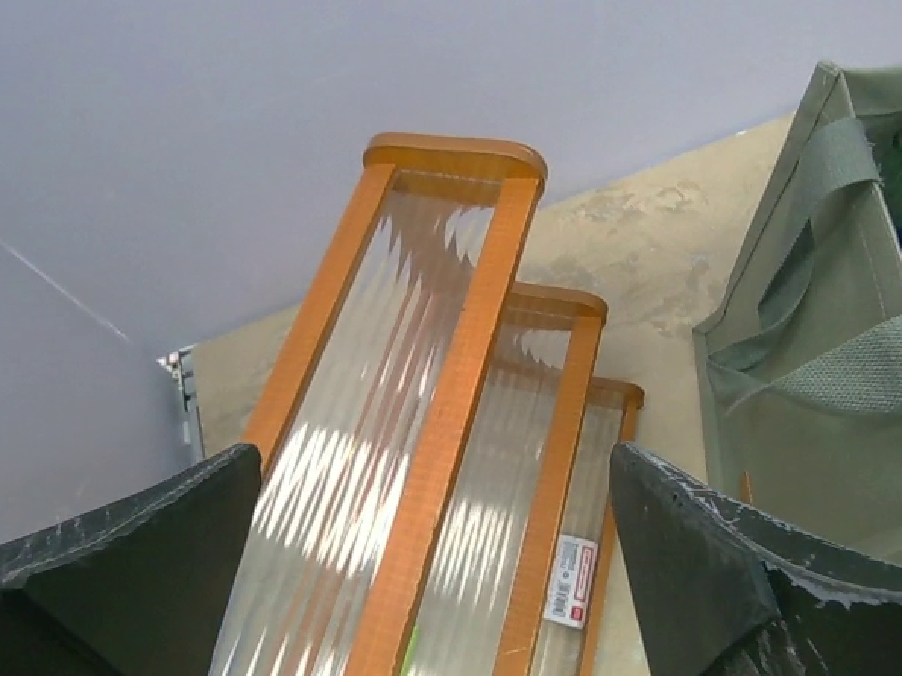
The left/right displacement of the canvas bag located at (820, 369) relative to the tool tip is 17.0 cm to the right.
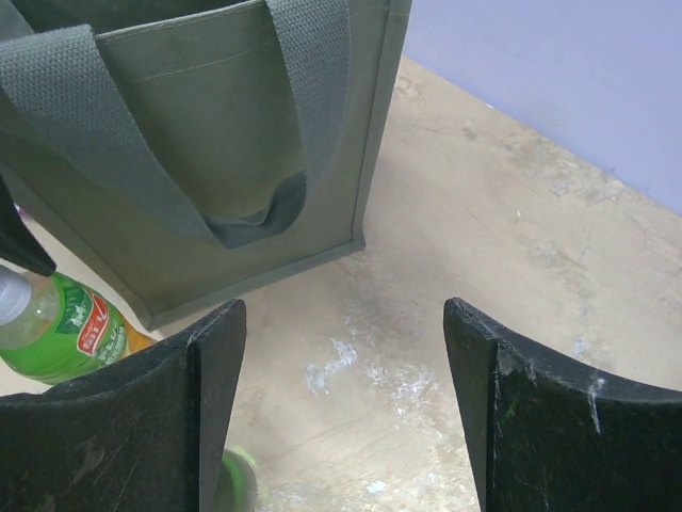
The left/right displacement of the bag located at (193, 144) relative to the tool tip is 8.9 cm to the left.
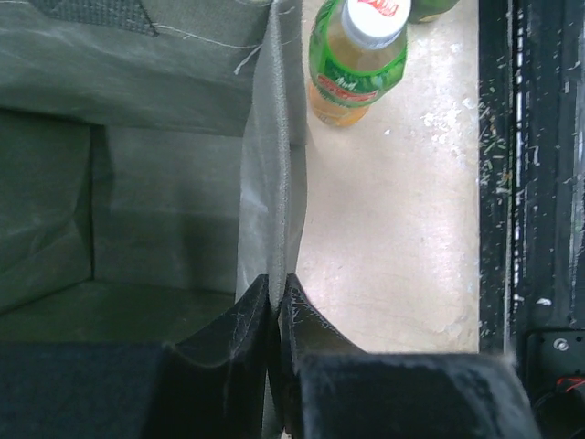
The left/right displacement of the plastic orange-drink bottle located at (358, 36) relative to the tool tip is 4.0 cm to the right.
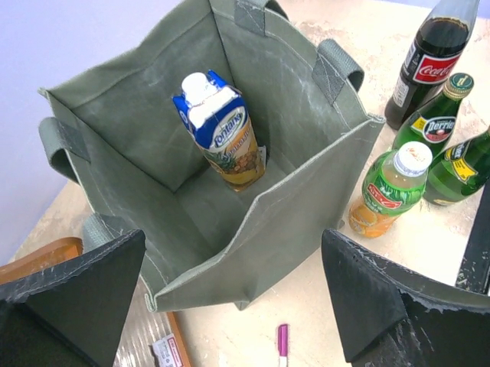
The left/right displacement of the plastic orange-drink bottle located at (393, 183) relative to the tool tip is 15.8 cm to the right.
